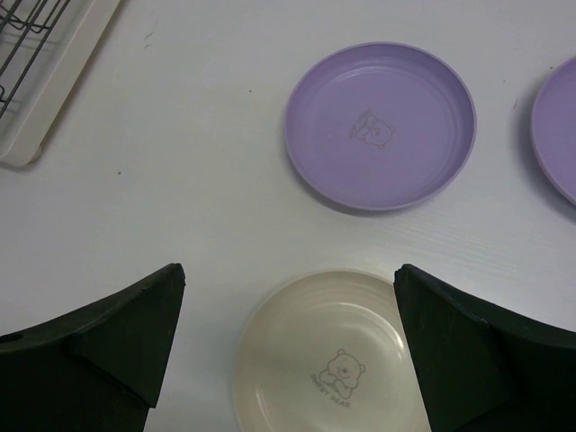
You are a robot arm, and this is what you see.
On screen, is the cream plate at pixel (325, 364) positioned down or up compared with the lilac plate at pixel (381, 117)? down
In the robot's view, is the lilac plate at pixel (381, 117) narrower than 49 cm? yes
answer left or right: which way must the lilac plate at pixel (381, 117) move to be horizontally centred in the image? left
